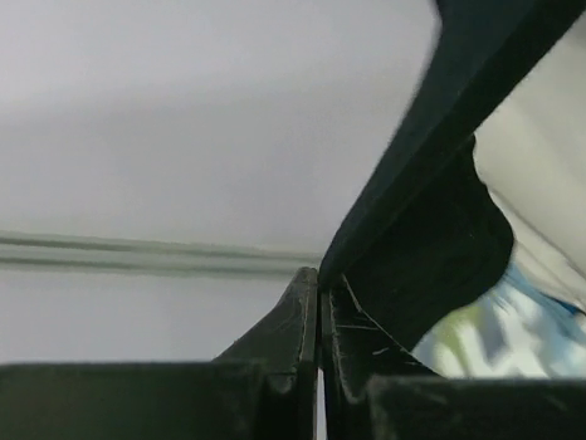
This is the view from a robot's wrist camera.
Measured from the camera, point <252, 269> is 0.69 meters away.
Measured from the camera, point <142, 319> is 0.56 meters away.
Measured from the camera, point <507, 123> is 0.54 meters away.
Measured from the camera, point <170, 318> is 0.58 meters away.
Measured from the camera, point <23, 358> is 0.47 meters away.
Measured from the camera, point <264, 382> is 0.04 meters away.
